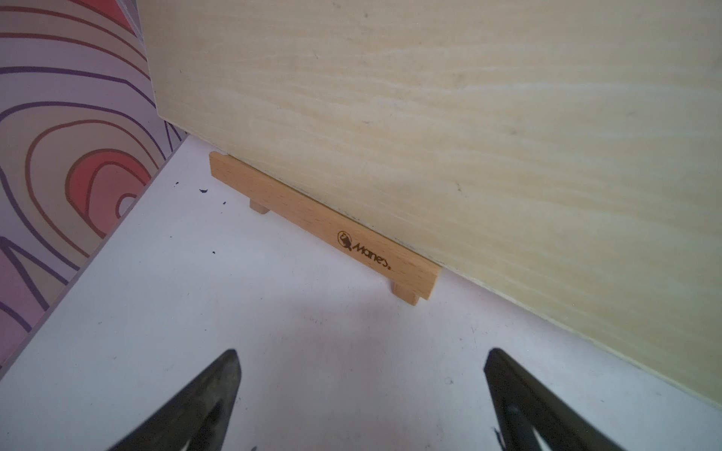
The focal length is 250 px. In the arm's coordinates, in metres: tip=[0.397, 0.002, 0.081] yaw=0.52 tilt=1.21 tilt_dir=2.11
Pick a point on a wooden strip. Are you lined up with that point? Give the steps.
Wooden strip: pixel (384, 256)
Spot straight below the gripper: (366, 401)
Offset right in the image ≈ 0.012 m
Offset up in the image ≈ 0.057 m
Image right, in the arm's axes = (cos(yaw), sin(yaw)) = (cos(0.52), sin(0.52)) = (0.868, 0.497)
Image up, in the arm's axes = (-sin(yaw), cos(yaw)) = (-0.497, 0.868)
Move = offset right * image right + offset up * image up = 0.012 * (0.868, 0.497) + 0.057 * (-0.497, 0.868) = (-0.018, 0.055) m
New position = tip + move = (0.397, 0.002) + (-0.018, 0.055) = (0.379, 0.057) m
Length of the move = sqrt((-0.018)^2 + 0.055^2) = 0.058 m
Lined up (within 0.02 m)? 0.058 >= 0.02, so no
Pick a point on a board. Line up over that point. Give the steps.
Board: pixel (507, 132)
Spot straight below the gripper: (366, 401)
Offset right in the image ≈ 0.061 m
Offset up in the image ≈ 0.068 m
Image right, in the arm's axes = (cos(yaw), sin(yaw)) = (cos(0.52), sin(0.52)) = (0.868, 0.497)
Image up, in the arm's axes = (-sin(yaw), cos(yaw)) = (-0.497, 0.868)
Move = offset right * image right + offset up * image up = 0.061 * (0.868, 0.497) + 0.068 * (-0.497, 0.868) = (0.019, 0.089) m
New position = tip + move = (0.397, 0.002) + (0.019, 0.089) = (0.416, 0.091) m
Length of the move = sqrt(0.019^2 + 0.089^2) = 0.091 m
Lined up to begin with (within 0.02 m)? 0.091 >= 0.02, so no
